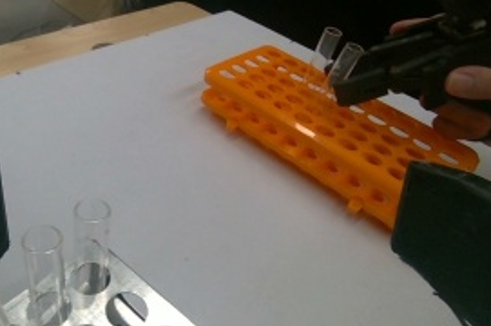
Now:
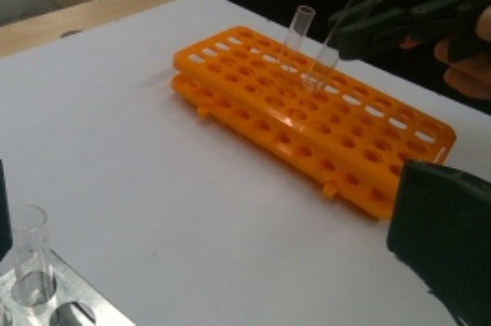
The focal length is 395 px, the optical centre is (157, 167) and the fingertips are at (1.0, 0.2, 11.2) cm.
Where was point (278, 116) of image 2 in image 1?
[305, 132]
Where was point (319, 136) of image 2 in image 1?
[346, 153]
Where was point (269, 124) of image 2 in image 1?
[296, 139]
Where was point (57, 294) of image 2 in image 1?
[111, 284]
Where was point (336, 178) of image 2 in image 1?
[361, 194]
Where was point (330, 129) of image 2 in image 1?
[356, 146]
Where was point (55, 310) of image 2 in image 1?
[110, 299]
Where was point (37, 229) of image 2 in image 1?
[100, 220]
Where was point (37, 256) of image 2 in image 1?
[92, 248]
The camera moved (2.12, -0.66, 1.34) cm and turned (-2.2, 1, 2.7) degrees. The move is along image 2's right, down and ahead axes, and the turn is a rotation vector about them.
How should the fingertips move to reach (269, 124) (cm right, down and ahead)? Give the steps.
Same point in image 1: (296, 139)
Lens distortion: small, but the shift is too small to rely on once the turn is undone
Depth ≈ 34.1 cm
Right of the camera = (x − centre x) × depth / focal length = (269 − 157) × 34.1 / 395 = 9.7 cm
Down from the camera = (y − centre y) × depth / focal length = (124 − 167) × 34.1 / 395 = -3.7 cm
From the fingertips = (right, down, depth) − fingertips = (9.7, -3.7, 34.1) − (1.0, 0.2, 11.2) = (8.7, -3.9, 22.9) cm
If I closed now, would that point be between the fingertips? no
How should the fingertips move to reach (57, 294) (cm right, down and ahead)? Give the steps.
Same point in image 1: (111, 284)
Lens distortion: small
Corrected for the turn = (111, 284) rotated by (2.2, -1, -2.7) degrees = (110, 270)
Shift in x = 110 − 57 = 53 px
Pixels from centre = 110 − 157 = -47 px
Depth = (focal length × move right − pixels from centre × move ahead) / shift = (395 × 2.12 − (-47) × 1.34) / 53 = (837.4 − (-62.98)) / 53 = 900.38 / 53 = 17.0 cm
Right of the camera = (x − centre x) × depth / focal length = (57 − 157) × 17.0 / 395 = -4.3 cm
Down from the camera = (y − centre y) × depth / focal length = (294 − 167) × 17.0 / 395 = 5.5 cm
From the fingertips = (right, down, depth) − fingertips = (-4.3, 5.5, 17.0) − (1.0, 0.2, 11.2) = (-5.3, 5.3, 5.8) cm
If I closed now, would that point be between the fingertips? no
